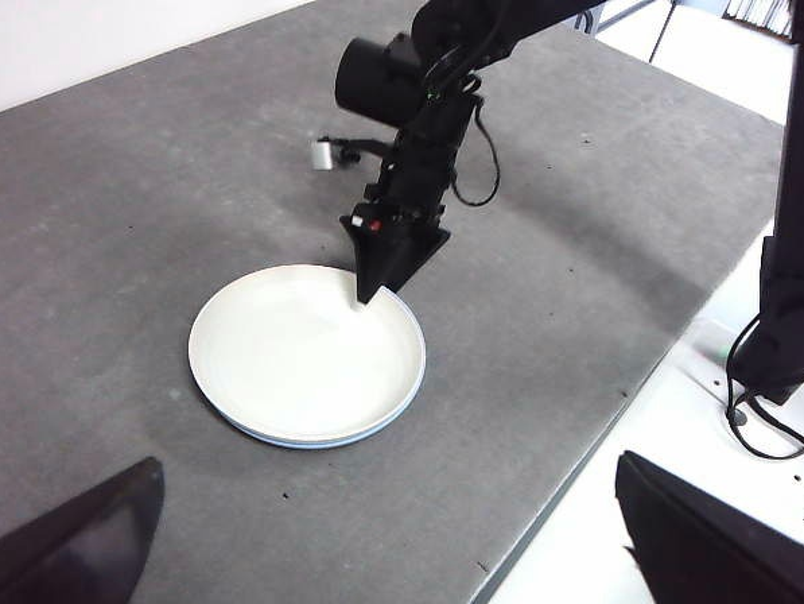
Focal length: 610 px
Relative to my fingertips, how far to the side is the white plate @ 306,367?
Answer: Looks like 7.9 cm to the left.
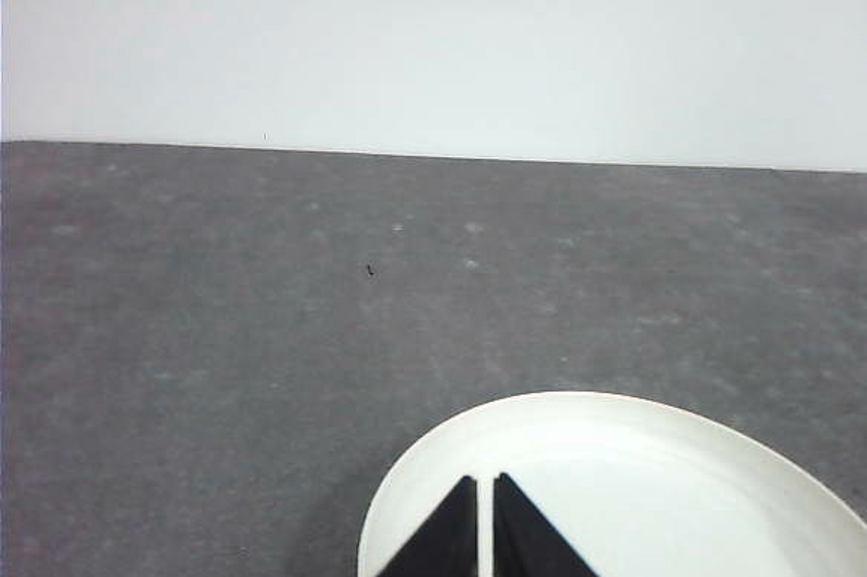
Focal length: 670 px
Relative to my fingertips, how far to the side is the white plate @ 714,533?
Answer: Looks like 9.9 cm to the right.
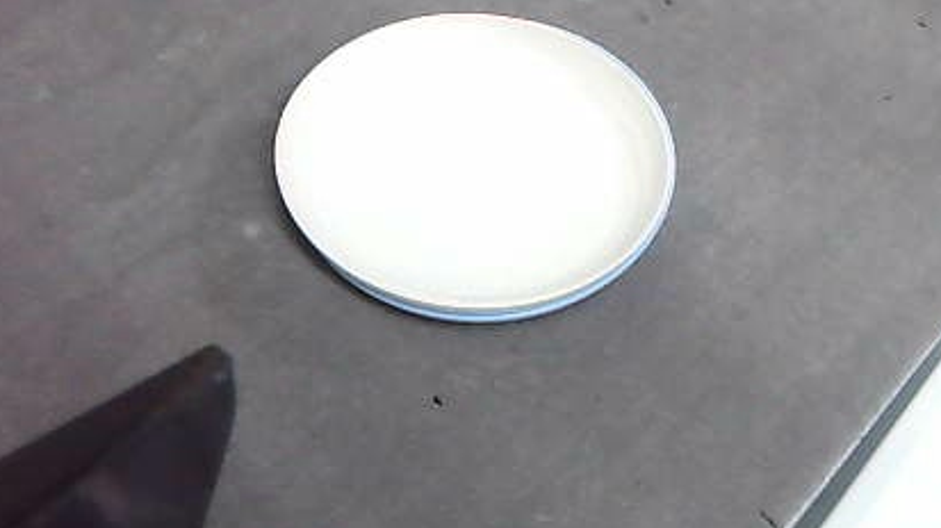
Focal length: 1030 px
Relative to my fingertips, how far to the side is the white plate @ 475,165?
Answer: Looks like 8.1 cm to the left.
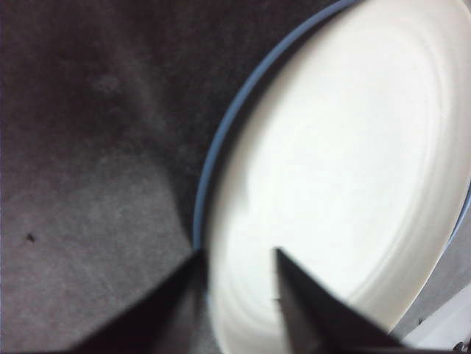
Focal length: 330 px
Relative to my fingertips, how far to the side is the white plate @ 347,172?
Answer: Looks like 5.9 cm to the right.
